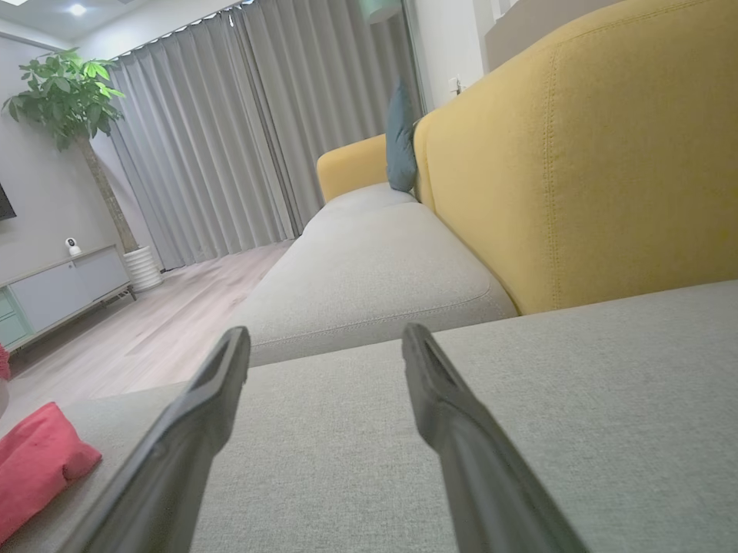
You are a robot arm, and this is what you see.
Depth of the yellow sofa backrest at column 597, row 153 from the viewer? Answer: 0.49 m
What's the camera depth reading for the spot at column 631, row 502? Answer: 0.20 m
Say the depth of the spot at column 240, row 196. Answer: 3.70 m
